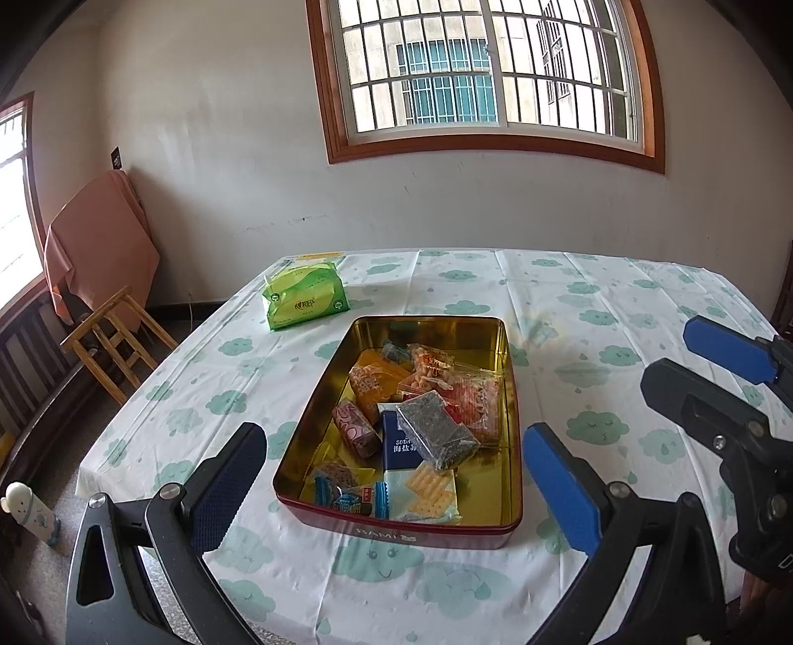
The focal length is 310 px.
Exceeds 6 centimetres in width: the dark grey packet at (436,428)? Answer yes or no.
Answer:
No
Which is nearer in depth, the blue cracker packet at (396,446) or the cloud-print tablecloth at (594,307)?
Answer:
The blue cracker packet
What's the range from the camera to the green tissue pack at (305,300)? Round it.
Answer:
Approx. 46 centimetres
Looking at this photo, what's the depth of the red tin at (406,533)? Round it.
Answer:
Approx. 17 centimetres
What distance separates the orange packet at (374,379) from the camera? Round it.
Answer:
Approx. 30 centimetres
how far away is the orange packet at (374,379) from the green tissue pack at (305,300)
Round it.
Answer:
Approx. 22 centimetres
